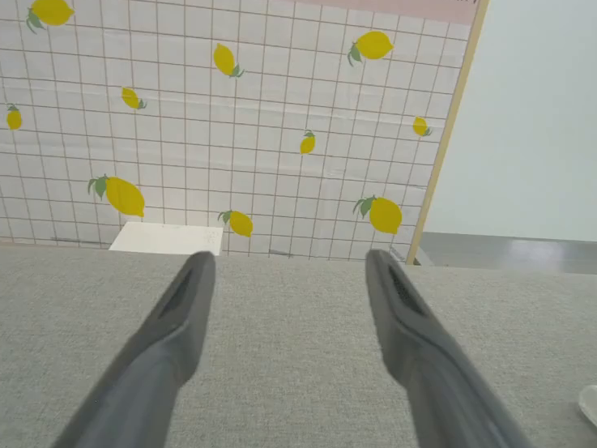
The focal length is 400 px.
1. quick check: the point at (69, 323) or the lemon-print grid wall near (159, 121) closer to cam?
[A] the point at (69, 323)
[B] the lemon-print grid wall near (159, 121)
A
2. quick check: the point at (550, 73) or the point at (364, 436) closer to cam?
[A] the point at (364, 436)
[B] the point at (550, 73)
A
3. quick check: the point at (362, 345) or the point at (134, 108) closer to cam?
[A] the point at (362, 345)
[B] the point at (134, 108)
A
